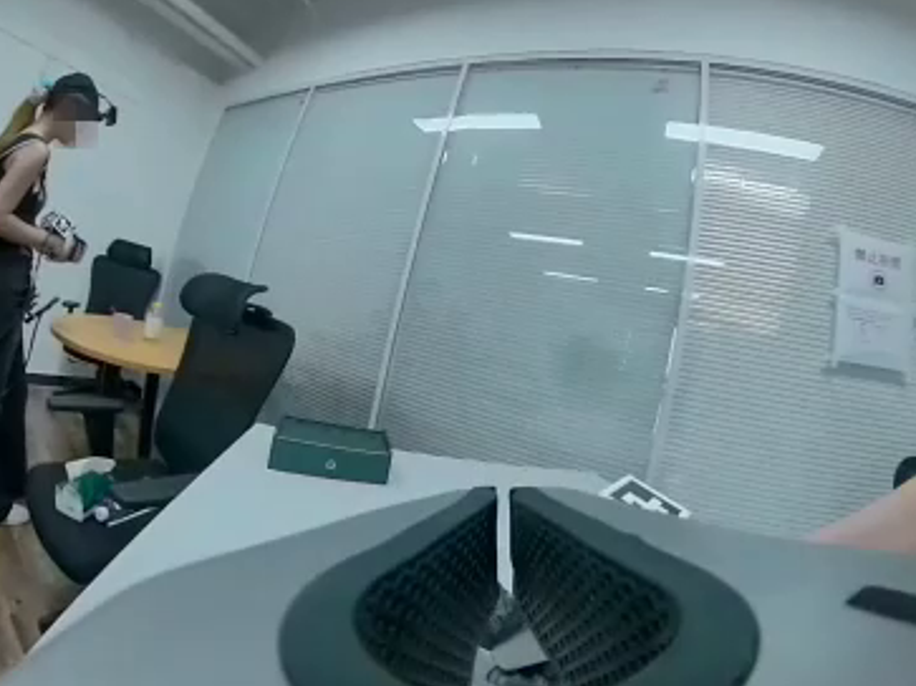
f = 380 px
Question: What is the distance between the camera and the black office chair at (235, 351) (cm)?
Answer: That's 93.7 cm.

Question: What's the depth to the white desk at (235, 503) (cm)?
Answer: I'd say 47.8 cm.

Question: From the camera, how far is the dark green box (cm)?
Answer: It's about 66.0 cm away.

